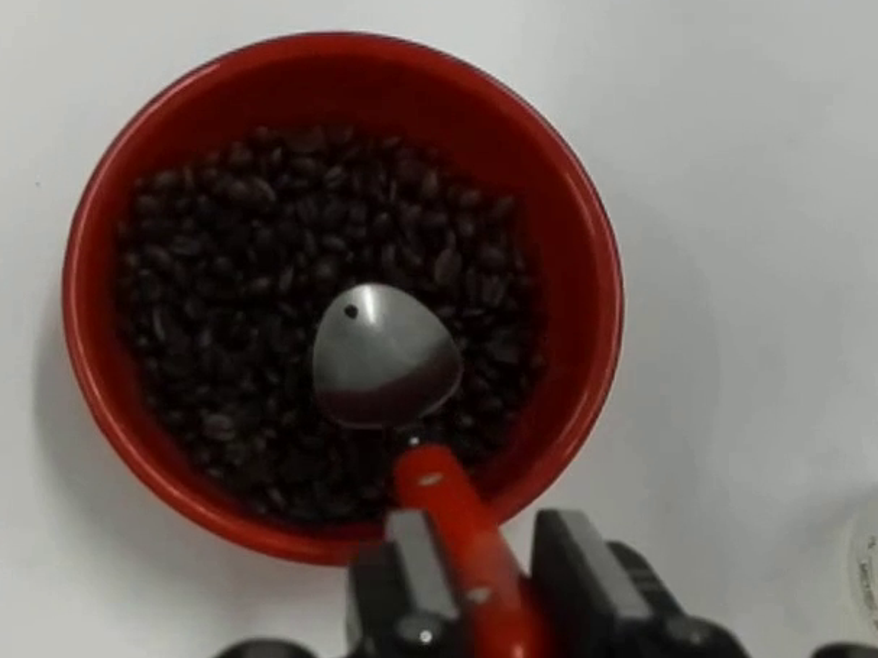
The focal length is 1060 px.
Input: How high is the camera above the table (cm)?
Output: Roughly 34.5 centimetres
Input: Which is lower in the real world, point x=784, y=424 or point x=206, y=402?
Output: Point x=784, y=424
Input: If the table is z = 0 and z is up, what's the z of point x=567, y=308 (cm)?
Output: Roughly 4.0 centimetres
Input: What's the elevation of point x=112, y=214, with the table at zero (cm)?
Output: Roughly 4.8 centimetres
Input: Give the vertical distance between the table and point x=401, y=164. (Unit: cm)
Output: Roughly 2.8 centimetres
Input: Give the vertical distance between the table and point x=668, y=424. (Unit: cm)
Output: Roughly 0.0 centimetres
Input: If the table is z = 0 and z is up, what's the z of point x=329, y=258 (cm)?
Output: Roughly 2.2 centimetres
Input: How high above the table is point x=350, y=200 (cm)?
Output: Roughly 2.4 centimetres
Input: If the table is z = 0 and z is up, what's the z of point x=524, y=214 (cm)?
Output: Roughly 3.6 centimetres
